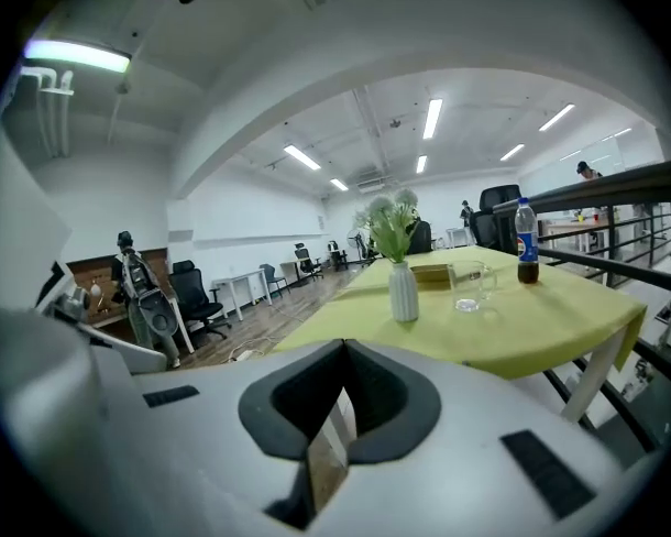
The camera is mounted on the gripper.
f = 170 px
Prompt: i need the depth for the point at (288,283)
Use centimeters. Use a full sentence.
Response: From the lens, the point at (288,283) is about 450 cm away.

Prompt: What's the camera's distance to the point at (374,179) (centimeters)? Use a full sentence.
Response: The point at (374,179) is at a depth of 534 cm.

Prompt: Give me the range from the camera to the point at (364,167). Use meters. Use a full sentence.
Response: From the viewpoint of this photo, the point at (364,167) is 4.91 m away.

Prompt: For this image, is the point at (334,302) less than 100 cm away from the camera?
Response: Yes

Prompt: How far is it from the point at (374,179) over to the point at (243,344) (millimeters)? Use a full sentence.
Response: The point at (374,179) and the point at (243,344) sit about 5966 mm from each other.

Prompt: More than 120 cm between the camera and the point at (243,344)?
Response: Yes

